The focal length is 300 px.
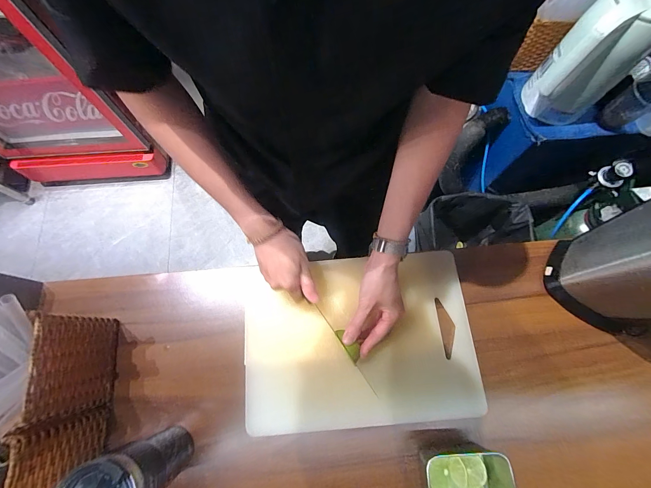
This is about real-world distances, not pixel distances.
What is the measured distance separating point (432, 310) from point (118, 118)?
4.145ft

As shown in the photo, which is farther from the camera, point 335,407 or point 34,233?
point 34,233

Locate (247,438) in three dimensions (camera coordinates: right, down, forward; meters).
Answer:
(-0.111, 0.279, 0.424)

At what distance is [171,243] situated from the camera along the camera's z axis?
1.31 meters

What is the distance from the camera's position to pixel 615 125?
0.77 m

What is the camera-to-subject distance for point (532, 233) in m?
0.91

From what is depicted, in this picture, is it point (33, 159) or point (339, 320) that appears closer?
point (339, 320)

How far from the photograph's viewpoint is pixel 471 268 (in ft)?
1.66

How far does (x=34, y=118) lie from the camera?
3.681ft

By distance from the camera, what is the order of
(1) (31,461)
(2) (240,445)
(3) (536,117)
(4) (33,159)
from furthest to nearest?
(4) (33,159), (3) (536,117), (2) (240,445), (1) (31,461)

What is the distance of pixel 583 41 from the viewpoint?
59.4 centimetres

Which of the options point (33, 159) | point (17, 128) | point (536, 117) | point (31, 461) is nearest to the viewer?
point (31, 461)

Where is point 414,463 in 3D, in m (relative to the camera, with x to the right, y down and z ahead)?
(0.124, 0.306, 0.412)

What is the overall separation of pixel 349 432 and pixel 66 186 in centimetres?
166.7

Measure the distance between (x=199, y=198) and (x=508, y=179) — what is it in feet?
4.20

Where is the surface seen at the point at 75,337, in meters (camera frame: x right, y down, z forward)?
(-0.322, 0.121, 0.381)

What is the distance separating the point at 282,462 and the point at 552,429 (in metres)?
0.39

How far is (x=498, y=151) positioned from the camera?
0.89m

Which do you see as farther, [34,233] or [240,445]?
[34,233]

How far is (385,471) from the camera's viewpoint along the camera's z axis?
0.41m

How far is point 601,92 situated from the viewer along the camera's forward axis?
0.72 metres

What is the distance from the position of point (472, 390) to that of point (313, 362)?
23.5cm

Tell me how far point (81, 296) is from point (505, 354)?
675 mm
